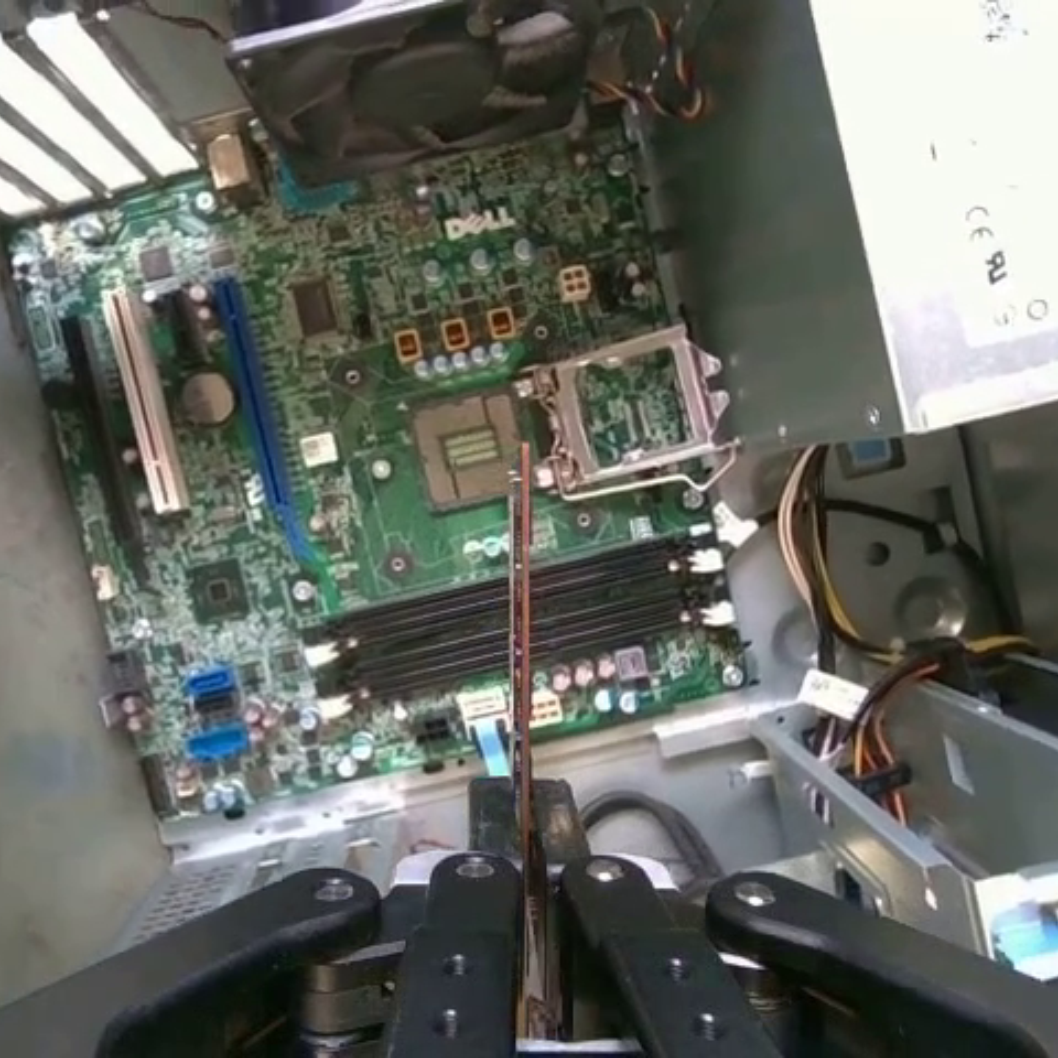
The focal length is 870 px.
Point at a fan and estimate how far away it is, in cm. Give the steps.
Pixel: (362, 98)
Edges: (260, 118), (588, 42)
Size in the image = sqrt((588 - 260)^2 + (118 - 42)^2) = 337 px
True size ≈ 9.1 cm
Distance = focal length * true size / size in the image = 870 * 9.1 / 337 = 23.5 cm
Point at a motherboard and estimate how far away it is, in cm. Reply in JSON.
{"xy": [294, 373], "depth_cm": 34.1}
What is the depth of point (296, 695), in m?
0.35
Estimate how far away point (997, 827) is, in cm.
27.3
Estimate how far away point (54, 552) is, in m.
0.33
